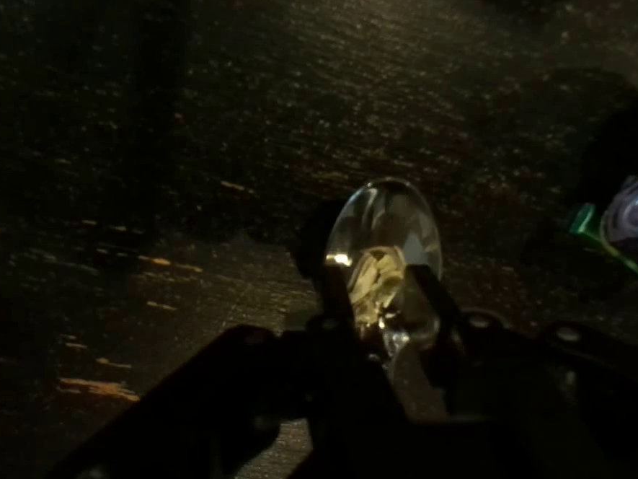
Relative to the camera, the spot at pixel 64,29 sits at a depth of 6.2 inches.
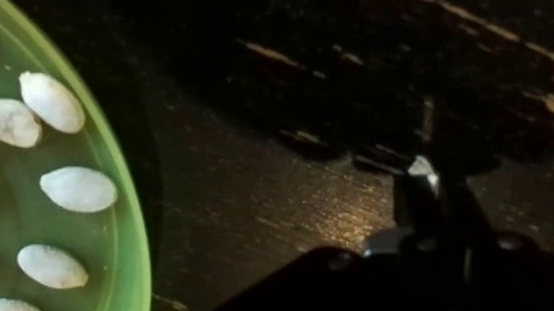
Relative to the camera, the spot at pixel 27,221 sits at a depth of 7.2 inches.
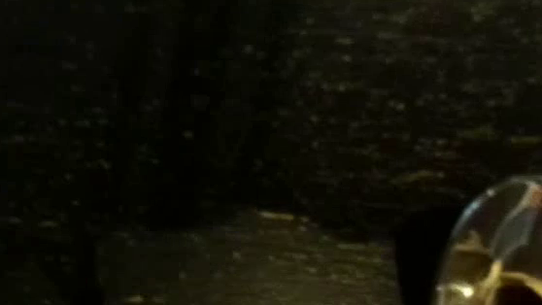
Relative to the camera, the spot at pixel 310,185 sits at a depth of 6.8 inches.
